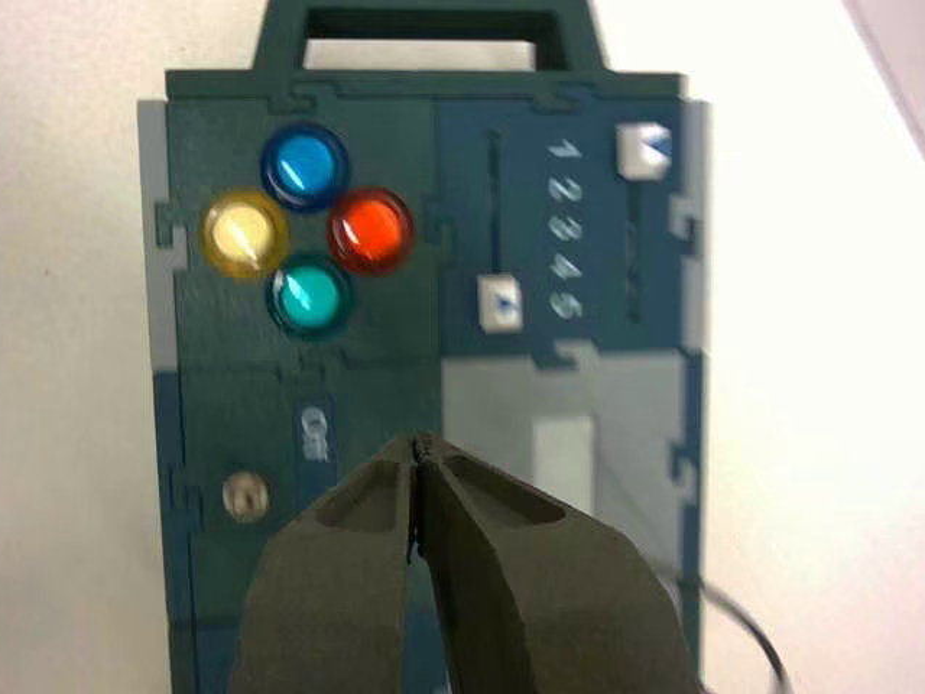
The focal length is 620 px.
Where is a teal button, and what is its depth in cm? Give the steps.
Pixel: (312, 297)
Edges: (279, 297), (341, 297)
Apparent size = 341 − 279 = 62 px
Real size ≈ 2.2 cm
Depth = focal length × real size / apparent size = 620 × 2.2 / 62 = 22.0 cm
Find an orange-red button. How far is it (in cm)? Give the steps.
Pixel: (367, 220)
Edges: (370, 188), (370, 273)
Apparent size = 273 − 188 = 85 px
Real size ≈ 3.1 cm
Depth = focal length × real size / apparent size = 620 × 3.1 / 85 = 22.6 cm
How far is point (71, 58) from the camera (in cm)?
29.8
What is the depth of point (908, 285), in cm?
34.5
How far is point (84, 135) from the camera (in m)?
0.302
